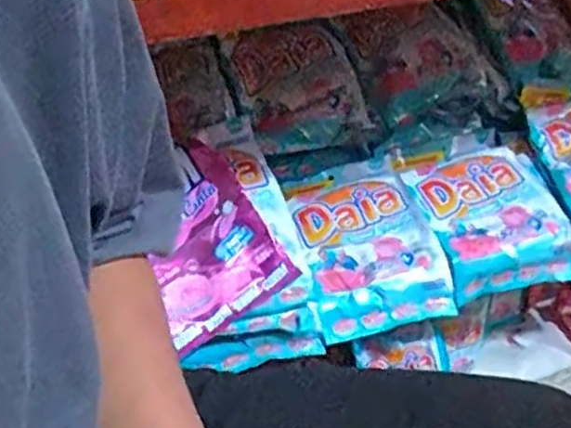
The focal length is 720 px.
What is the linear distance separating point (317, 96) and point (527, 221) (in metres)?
0.275

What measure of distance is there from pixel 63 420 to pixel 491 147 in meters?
0.677

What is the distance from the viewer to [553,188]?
82.3cm

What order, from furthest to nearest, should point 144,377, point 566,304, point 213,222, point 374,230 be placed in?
point 566,304, point 374,230, point 213,222, point 144,377

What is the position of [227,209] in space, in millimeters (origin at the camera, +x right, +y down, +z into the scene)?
(-55, -4, 698)

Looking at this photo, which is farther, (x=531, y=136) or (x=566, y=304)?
(x=566, y=304)

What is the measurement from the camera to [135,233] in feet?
1.501

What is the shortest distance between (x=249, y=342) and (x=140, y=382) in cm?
28.9

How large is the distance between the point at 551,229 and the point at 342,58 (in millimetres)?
314

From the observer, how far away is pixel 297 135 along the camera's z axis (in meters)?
0.832

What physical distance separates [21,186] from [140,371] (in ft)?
0.562

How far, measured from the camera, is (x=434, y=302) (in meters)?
0.740

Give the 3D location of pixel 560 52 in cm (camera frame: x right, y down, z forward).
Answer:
(34.1, -20.1, 89.7)

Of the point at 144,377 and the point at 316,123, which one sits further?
the point at 316,123

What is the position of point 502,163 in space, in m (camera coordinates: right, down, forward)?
(0.258, -0.059, 0.857)

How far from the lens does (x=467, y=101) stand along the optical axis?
2.880 feet

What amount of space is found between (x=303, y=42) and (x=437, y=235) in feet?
0.964

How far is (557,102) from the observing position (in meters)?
0.864

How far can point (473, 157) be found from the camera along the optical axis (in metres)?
0.867

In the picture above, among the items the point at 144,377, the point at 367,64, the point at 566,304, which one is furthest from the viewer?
the point at 566,304

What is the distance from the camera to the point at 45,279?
0.974 ft

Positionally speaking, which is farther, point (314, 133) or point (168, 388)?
point (314, 133)

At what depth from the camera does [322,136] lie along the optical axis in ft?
2.723
